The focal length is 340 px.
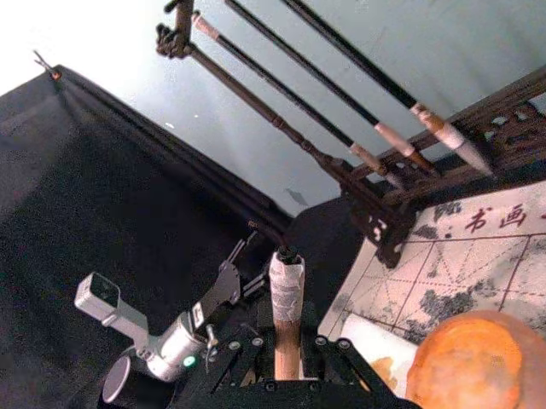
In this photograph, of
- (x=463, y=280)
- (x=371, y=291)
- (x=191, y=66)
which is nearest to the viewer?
(x=463, y=280)

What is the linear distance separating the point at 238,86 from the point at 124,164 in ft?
2.38

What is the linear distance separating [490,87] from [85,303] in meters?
0.48

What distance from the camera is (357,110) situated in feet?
0.89

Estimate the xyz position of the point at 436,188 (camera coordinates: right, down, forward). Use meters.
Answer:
(0.150, -0.015, 0.303)

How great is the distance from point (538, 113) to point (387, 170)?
0.13 metres

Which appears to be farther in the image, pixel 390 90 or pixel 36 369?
pixel 36 369

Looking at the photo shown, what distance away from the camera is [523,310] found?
0.22 metres

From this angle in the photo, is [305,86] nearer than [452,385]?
No

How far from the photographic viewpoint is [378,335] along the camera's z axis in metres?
0.32

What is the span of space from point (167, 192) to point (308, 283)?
568mm

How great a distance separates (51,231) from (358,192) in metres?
0.86

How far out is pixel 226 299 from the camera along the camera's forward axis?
1.405ft

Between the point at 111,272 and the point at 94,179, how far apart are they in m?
0.27

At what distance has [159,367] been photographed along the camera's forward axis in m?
0.43

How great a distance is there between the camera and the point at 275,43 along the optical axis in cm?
26.1

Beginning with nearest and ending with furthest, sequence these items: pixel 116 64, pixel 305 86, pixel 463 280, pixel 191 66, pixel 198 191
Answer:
pixel 463 280 → pixel 305 86 → pixel 191 66 → pixel 116 64 → pixel 198 191

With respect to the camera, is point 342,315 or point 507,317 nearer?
point 507,317

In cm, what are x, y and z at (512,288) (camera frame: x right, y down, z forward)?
(17.2, 6.0, 23.7)

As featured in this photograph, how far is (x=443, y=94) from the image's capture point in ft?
1.21

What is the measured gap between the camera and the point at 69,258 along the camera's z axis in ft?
2.91

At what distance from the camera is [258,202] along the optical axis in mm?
1005

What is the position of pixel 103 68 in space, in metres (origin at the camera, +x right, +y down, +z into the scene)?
(-0.437, -0.357, 0.871)
